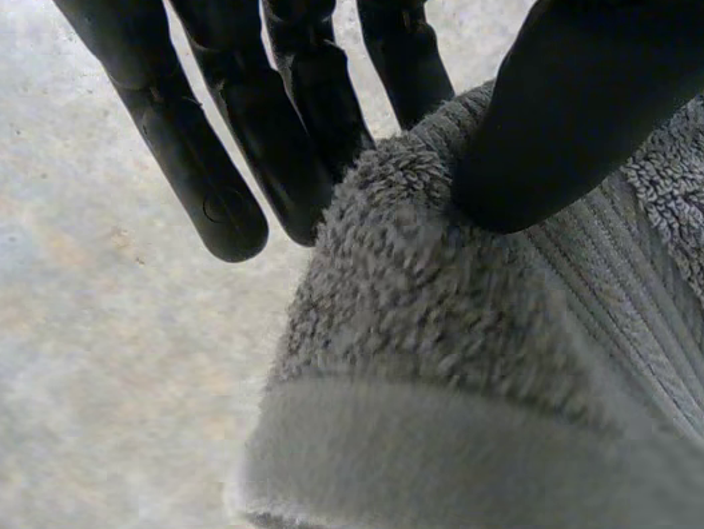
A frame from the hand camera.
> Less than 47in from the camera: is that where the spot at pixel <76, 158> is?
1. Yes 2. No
1.
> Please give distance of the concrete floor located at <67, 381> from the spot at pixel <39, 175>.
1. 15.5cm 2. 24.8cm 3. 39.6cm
2.
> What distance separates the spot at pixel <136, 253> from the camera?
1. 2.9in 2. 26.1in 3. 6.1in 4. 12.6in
2.
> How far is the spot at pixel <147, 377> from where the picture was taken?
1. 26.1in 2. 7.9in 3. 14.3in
1.
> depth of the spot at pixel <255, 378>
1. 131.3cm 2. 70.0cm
2.
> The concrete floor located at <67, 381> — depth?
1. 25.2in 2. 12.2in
1.
